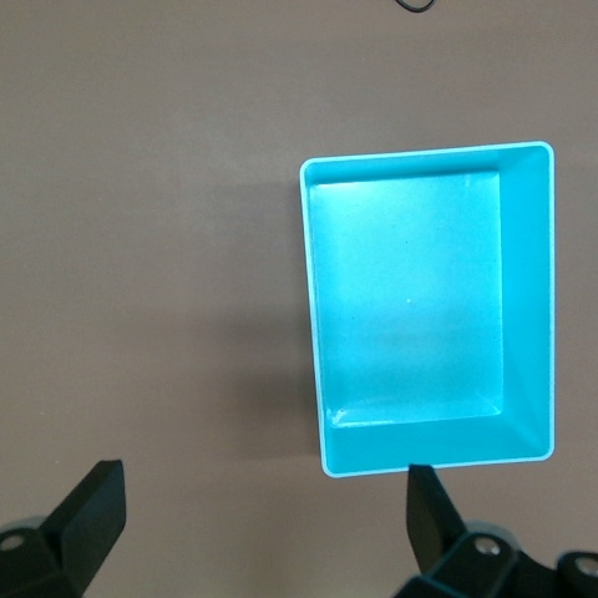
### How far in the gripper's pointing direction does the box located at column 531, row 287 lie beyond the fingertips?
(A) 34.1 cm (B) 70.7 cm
(A)

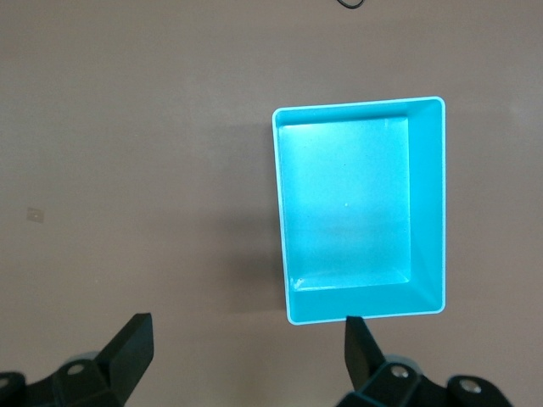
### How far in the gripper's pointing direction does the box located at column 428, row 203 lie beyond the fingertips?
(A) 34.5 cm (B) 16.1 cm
(A)

